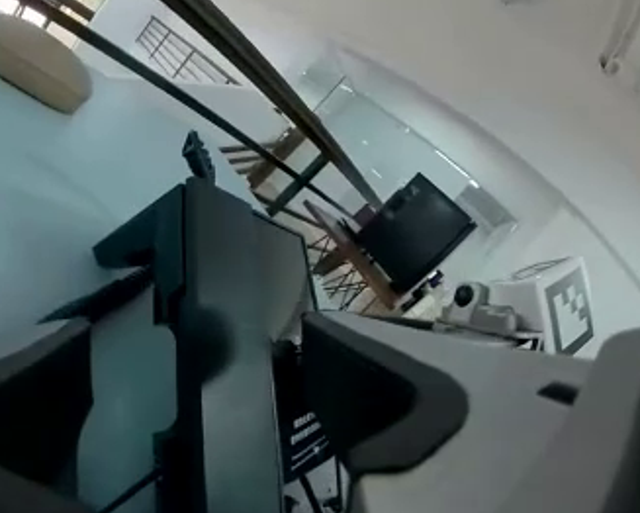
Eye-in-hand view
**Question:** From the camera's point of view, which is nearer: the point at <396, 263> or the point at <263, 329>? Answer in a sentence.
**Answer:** Of the point at <396, 263> and the point at <263, 329>, the shallower in depth is the point at <263, 329>.

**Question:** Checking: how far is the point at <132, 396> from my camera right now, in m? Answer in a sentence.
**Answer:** The estimated depth of the point at <132, 396> from the camera is 0.133 m.

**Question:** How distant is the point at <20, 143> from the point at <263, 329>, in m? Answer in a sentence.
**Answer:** Taking depth into account, the point at <263, 329> and the point at <20, 143> are 0.232 m apart.

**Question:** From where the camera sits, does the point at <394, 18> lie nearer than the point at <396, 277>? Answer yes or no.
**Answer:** no

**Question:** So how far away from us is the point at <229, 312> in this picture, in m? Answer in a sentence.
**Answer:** The distance between the lens and the point at <229, 312> is 0.119 m.

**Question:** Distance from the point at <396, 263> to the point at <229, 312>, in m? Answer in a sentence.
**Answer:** A straight line from the point at <229, 312> to the point at <396, 263> would be 1.487 m long.

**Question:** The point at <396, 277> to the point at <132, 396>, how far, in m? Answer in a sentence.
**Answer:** A string stretched from the point at <396, 277> to the point at <132, 396> would measure 1.484 m.

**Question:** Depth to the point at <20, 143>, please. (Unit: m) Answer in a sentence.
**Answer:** The point at <20, 143> has a depth from the camera of 0.139 m.

